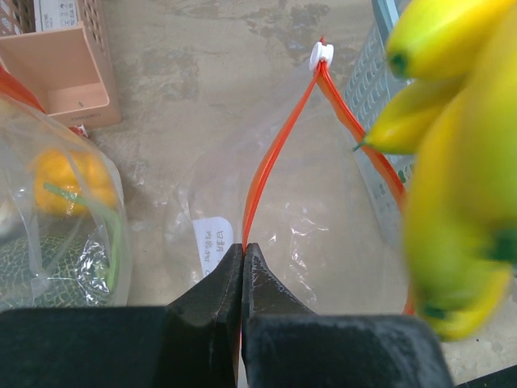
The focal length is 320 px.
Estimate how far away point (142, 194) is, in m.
0.36
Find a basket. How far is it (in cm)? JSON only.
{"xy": [63, 64], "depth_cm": 34.8}
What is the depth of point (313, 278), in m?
0.36
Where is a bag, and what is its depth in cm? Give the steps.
Position in the image: (325, 246)
Opposite edges: (167, 255), (361, 176)
Size in pixels = √((361 - 167)² + (255 - 176)²) = 209 px
Real size ≈ 25.2 cm
Distance = focal length · real size / size in pixels = 320 · 25.2 / 209 = 38.6 cm
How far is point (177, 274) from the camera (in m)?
0.34
